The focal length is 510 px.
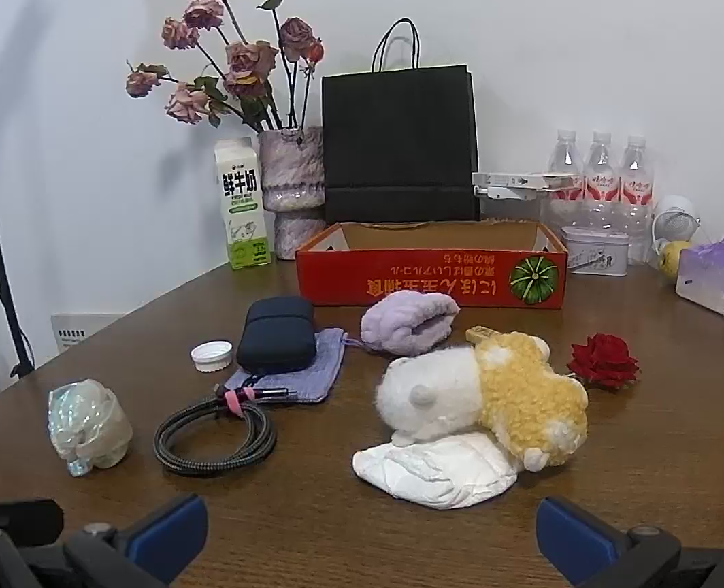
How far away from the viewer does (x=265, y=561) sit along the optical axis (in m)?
0.234

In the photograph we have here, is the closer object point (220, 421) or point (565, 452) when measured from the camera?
point (565, 452)

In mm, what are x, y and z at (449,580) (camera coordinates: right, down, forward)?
(43, 137, 214)

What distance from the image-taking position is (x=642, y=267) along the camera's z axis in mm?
759

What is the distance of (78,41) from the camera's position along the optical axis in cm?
104.3

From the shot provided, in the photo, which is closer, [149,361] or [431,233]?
[149,361]

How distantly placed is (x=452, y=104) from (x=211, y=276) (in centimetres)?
48.8

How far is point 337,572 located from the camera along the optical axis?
22.5 cm

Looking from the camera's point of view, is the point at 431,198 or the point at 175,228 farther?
the point at 175,228

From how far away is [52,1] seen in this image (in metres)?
1.030

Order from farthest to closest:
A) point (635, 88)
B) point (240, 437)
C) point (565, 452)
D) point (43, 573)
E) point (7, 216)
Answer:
point (7, 216), point (635, 88), point (240, 437), point (565, 452), point (43, 573)

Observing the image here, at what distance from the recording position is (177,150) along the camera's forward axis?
104.9 cm

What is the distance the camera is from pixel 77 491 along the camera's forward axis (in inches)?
11.63

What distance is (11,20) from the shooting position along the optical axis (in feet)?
3.564

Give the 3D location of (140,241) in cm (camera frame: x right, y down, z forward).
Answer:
(-53.8, -14.3, 115.2)

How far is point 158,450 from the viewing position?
320 millimetres

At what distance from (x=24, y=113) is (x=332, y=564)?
1.501 metres

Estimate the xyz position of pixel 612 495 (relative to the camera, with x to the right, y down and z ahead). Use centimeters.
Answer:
(15.1, 11.6, 25.9)

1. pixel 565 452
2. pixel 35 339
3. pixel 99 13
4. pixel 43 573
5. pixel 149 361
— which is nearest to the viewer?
pixel 43 573

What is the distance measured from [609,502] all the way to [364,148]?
2.252 ft

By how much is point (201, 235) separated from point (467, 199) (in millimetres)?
609

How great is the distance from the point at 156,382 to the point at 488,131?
68.5 cm

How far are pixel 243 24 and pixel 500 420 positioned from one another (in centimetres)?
95.3
